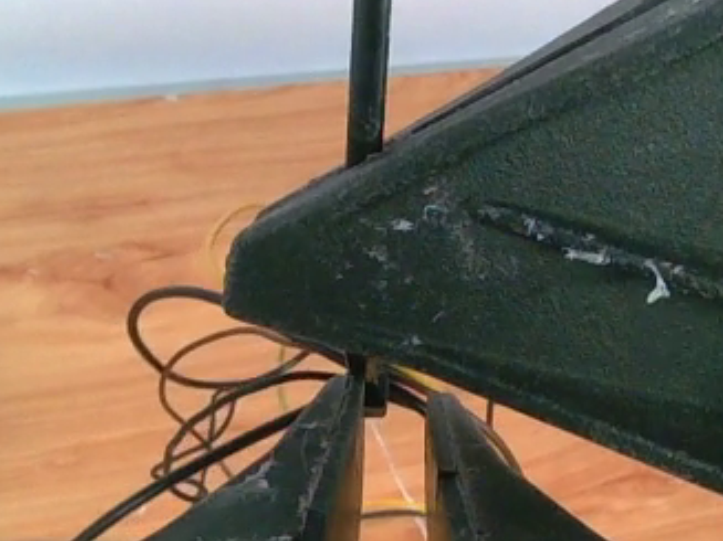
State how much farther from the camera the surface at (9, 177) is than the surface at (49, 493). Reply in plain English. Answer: Estimated 11.8 centimetres.
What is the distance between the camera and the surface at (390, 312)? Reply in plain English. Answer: It's about 11.5 centimetres away.
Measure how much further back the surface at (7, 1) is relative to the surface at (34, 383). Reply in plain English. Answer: The surface at (7, 1) is 9.2 centimetres farther back.
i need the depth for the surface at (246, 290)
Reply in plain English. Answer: About 11.7 centimetres from the camera.
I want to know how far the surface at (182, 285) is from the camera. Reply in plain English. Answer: Somewhere near 51.2 centimetres.
